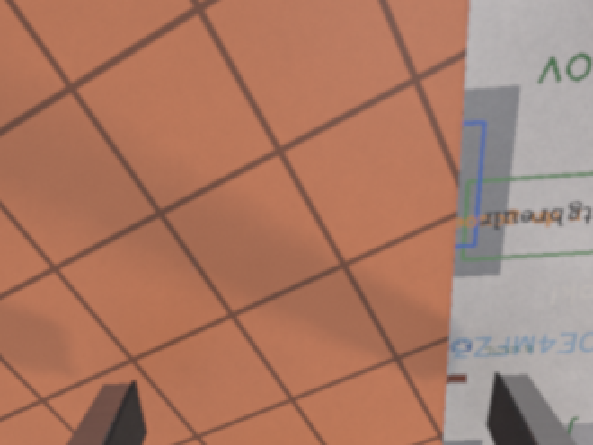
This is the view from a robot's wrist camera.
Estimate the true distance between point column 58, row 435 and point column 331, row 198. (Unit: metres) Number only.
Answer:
0.104
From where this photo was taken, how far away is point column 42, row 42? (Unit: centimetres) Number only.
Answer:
10.9
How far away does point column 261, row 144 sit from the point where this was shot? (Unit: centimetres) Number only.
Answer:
11.5
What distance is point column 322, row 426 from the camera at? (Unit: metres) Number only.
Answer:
0.146
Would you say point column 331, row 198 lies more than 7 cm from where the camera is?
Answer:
Yep.
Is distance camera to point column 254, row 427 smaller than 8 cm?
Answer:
Nope.
